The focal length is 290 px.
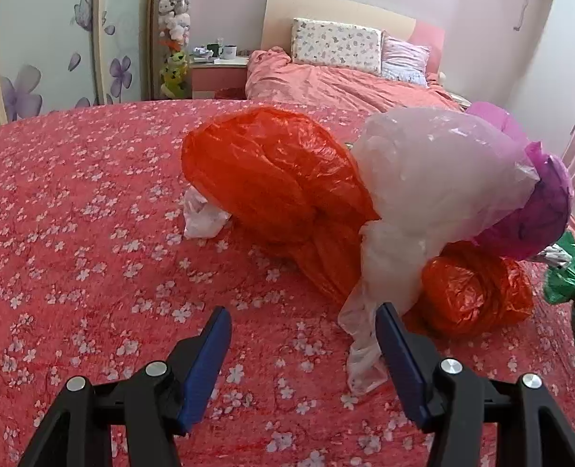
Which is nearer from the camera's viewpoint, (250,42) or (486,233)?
(486,233)

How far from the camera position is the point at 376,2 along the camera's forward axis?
173.6cm

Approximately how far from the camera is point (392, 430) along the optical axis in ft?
0.40

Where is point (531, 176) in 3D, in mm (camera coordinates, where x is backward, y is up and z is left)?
(-110, 30, -124)

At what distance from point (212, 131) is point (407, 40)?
250.7 cm

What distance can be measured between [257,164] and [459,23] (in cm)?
293.1

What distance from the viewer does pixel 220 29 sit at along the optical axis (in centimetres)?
183.0

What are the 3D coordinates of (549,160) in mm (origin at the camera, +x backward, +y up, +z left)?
(-110, 42, -144)

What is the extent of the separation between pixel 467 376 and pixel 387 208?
109mm

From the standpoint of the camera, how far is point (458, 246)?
0.17m

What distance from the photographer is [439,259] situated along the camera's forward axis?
6.01 inches

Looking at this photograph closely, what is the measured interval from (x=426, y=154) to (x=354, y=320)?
0.10 m

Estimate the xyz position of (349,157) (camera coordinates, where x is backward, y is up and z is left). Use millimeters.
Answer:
(-174, 47, -38)

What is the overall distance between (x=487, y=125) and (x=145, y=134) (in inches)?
13.31

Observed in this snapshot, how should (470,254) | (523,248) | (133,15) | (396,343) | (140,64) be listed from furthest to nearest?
(140,64)
(133,15)
(470,254)
(523,248)
(396,343)

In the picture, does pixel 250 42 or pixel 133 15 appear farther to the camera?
pixel 250 42

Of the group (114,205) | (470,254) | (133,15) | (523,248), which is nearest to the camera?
(523,248)

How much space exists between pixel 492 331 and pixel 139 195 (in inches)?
11.94

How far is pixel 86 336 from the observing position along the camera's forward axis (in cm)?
13.4

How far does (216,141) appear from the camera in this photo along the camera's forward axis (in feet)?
0.54

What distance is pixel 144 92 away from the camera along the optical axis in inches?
77.29

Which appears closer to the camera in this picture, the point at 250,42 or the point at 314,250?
the point at 314,250

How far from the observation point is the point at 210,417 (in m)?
0.12
